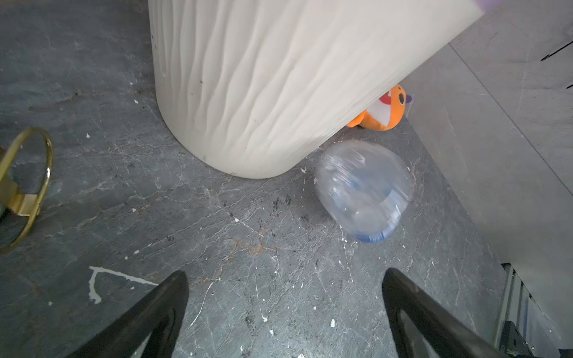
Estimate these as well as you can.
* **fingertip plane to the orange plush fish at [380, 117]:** 32.9cm
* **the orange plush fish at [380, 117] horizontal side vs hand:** Right
